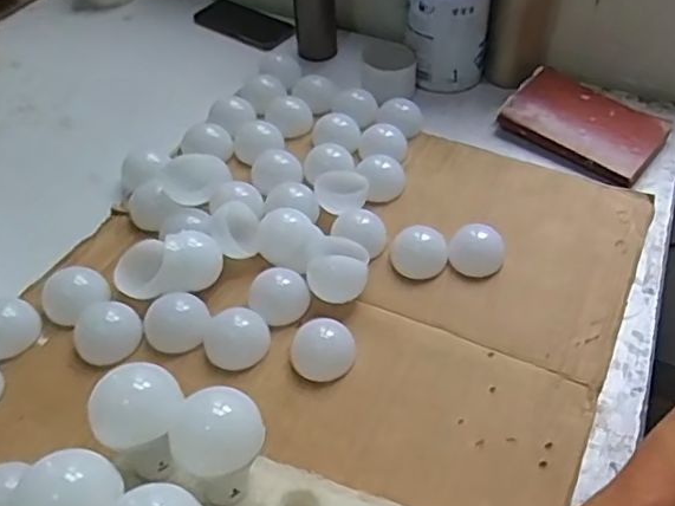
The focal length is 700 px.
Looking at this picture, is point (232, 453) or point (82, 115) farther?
point (82, 115)

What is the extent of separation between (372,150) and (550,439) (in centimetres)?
45.9

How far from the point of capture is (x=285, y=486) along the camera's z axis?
560 millimetres

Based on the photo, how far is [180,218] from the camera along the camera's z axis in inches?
32.96

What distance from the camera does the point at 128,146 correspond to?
98.8cm

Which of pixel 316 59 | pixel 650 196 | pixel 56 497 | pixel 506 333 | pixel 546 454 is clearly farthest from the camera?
pixel 316 59

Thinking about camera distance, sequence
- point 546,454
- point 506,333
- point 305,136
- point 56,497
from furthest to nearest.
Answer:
point 305,136 → point 506,333 → point 546,454 → point 56,497

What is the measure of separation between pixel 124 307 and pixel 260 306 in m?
0.14

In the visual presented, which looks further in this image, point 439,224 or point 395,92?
point 395,92

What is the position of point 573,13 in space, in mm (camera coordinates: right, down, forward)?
(343, -346, 971)

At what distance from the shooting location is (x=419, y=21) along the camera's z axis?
0.98m

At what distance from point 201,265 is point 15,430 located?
23.2cm

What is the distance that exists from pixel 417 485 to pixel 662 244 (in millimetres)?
444

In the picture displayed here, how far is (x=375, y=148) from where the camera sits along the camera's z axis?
0.94m

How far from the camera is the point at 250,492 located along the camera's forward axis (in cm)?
55.6

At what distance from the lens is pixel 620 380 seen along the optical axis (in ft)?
2.28

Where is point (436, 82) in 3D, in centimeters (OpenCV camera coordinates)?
(15.2, -25.6, 103.2)

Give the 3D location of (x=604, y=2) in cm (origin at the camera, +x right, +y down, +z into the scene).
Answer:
(38.1, -35.6, 95.0)

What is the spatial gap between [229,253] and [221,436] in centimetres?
32.9

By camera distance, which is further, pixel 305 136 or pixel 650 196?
pixel 305 136

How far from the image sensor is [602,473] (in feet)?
2.07

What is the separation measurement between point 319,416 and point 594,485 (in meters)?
0.27

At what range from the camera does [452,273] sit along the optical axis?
2.608 ft
